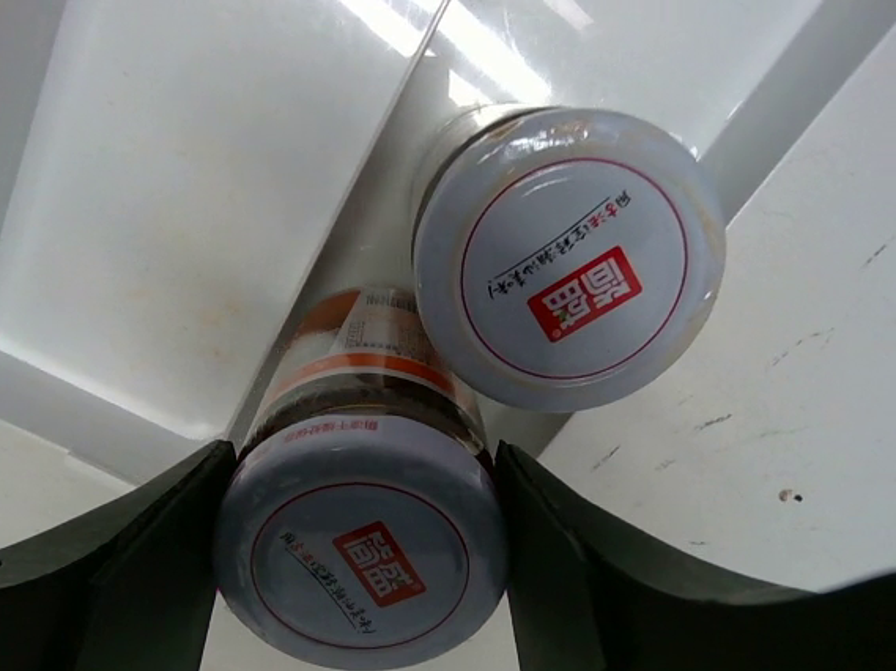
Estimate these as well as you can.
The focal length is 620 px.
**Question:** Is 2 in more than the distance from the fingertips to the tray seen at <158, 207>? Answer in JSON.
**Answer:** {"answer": false}

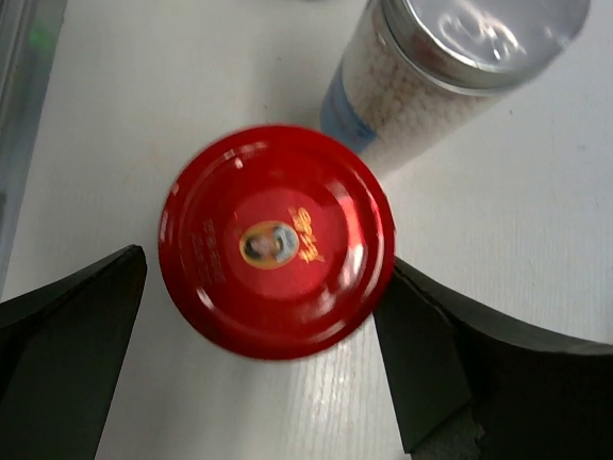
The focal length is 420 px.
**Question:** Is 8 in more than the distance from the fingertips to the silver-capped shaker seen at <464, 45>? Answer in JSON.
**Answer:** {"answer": true}

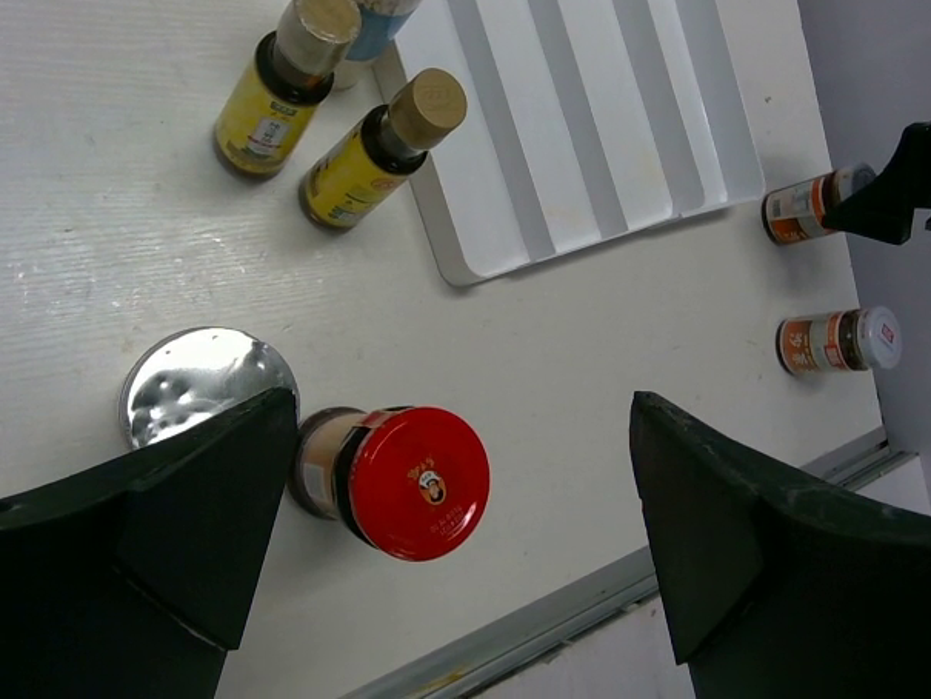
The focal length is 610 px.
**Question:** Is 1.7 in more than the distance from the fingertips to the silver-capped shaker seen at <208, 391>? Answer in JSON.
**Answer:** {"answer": false}

